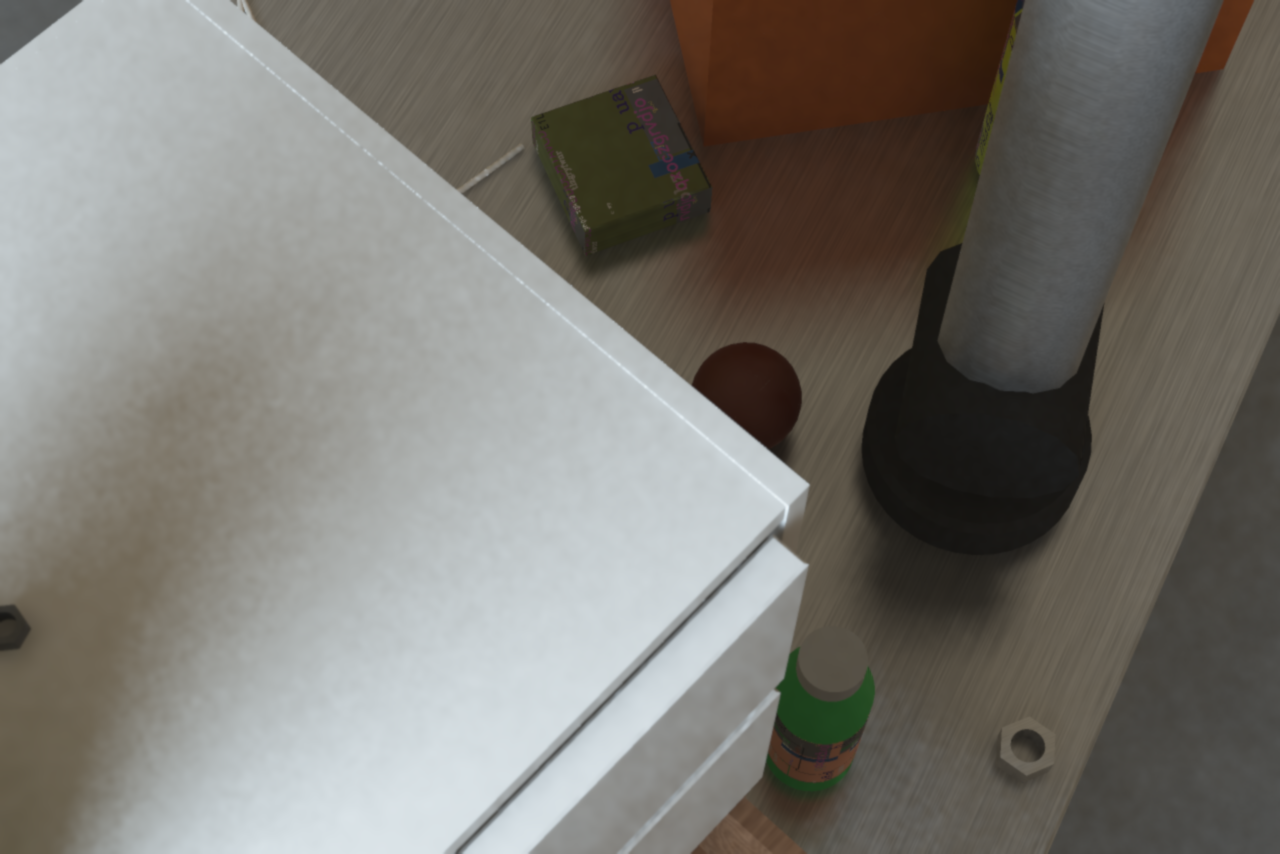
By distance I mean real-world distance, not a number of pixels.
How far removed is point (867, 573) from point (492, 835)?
0.59 metres

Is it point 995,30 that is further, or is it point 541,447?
point 995,30

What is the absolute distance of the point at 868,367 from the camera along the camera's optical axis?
3.666 feet

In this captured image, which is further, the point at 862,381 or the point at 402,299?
the point at 862,381

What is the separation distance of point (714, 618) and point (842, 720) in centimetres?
42.4

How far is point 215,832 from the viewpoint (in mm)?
487

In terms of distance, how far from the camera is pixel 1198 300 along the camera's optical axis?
44.74 inches

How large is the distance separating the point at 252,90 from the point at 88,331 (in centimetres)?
8.2

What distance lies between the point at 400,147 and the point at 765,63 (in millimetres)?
574

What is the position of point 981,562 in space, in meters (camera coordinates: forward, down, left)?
(1.071, 0.068, -0.172)

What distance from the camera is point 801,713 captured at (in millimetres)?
933

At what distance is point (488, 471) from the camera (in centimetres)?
52.7

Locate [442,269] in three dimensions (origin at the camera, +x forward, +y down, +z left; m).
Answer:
(0.552, -0.041, 0.051)

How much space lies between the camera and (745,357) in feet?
3.47

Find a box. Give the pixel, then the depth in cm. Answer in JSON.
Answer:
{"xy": [621, 164], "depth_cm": 113.8}

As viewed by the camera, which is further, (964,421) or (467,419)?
(964,421)

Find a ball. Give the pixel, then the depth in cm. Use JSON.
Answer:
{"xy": [752, 389], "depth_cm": 104.9}

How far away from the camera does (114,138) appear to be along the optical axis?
56.8 cm

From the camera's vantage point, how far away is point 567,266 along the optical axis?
1.14m
